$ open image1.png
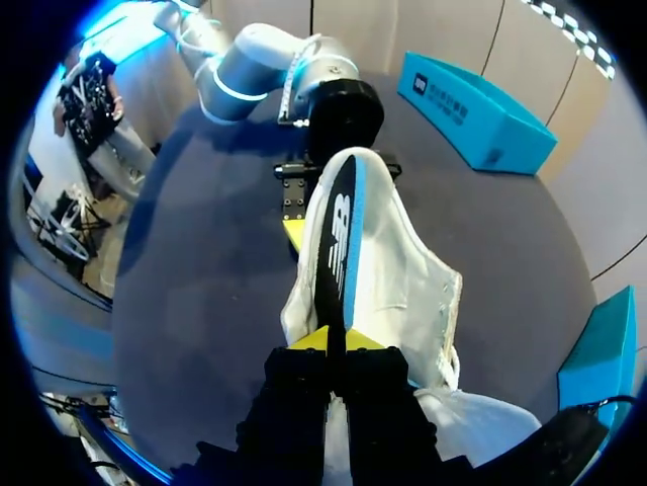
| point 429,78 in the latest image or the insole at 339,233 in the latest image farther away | Point 429,78 in the latest image. |
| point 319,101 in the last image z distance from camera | 145 millimeters. |
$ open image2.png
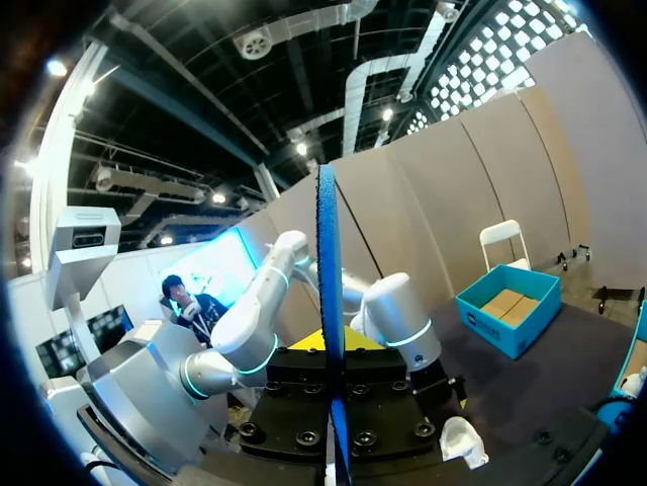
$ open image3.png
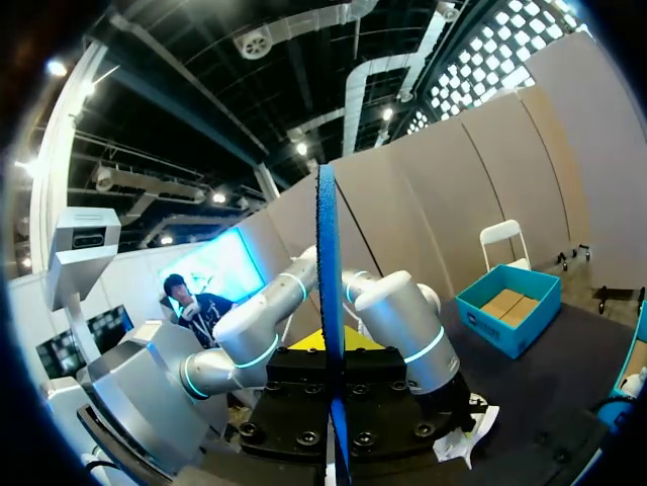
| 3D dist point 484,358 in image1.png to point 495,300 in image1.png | 78 millimeters. |
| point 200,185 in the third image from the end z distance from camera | 272 millimeters. |
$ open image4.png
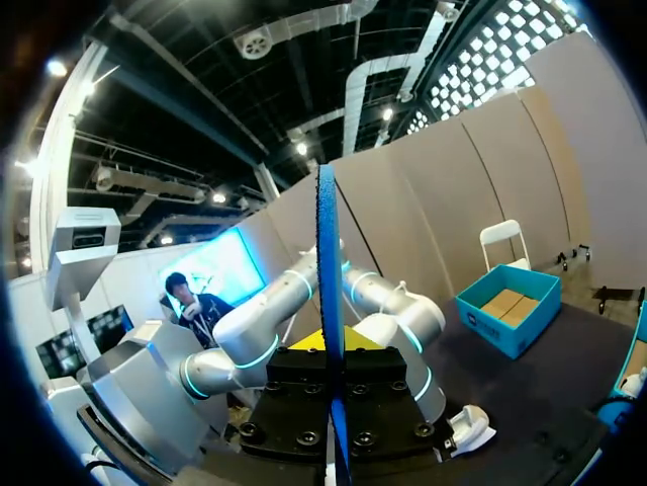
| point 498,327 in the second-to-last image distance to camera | 503 millimeters. |
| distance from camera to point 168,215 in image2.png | 4490 millimeters. |
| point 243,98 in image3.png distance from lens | 3337 millimeters. |
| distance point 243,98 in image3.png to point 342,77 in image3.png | 2290 millimeters. |
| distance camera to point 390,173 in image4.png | 1819 millimeters. |
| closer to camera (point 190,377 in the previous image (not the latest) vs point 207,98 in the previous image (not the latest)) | Point 190,377 in the previous image (not the latest). |
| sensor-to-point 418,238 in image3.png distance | 1877 millimeters. |
